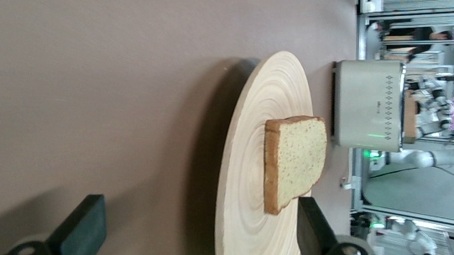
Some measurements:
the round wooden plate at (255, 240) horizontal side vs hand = right
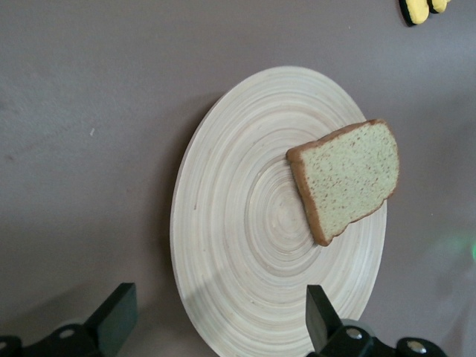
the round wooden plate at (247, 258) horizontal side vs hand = right
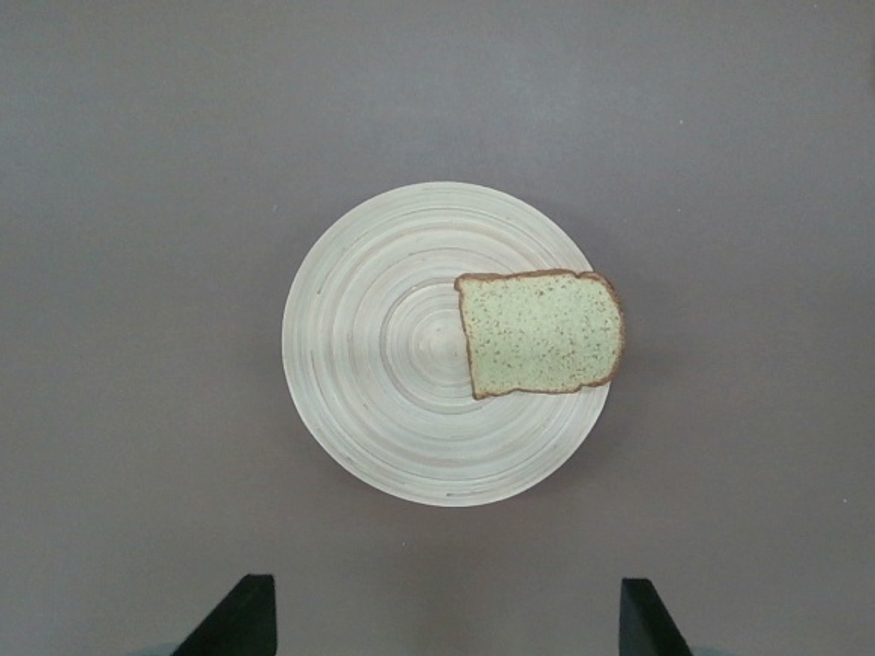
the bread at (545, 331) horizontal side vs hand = right
